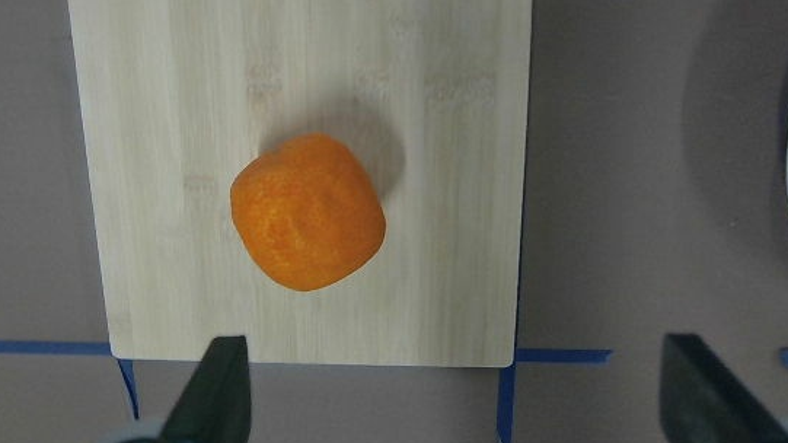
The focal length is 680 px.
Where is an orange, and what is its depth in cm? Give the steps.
Position in the image: (308, 216)
Edges: (276, 150), (340, 279)
Span in the image = √((340 - 276)² + (279 - 150)²) = 144 px
Real span ≈ 6.4 cm
Depth = focal length × real span / span in the image = 680 × 6.4 / 144 = 30.2 cm
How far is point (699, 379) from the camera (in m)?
0.129
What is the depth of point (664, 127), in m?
0.337
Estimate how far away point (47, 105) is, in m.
0.341
